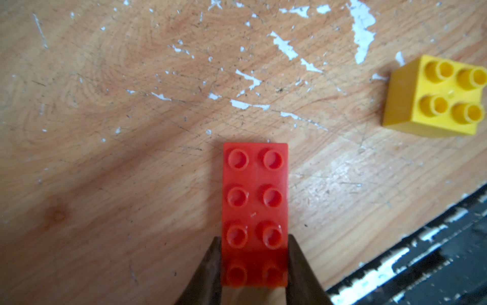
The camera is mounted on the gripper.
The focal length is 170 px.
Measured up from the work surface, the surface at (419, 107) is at 0.7 inches.
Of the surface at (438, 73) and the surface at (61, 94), the surface at (61, 94) is lower.
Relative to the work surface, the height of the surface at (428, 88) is 0.7 inches.
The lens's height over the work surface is 3.9 inches.
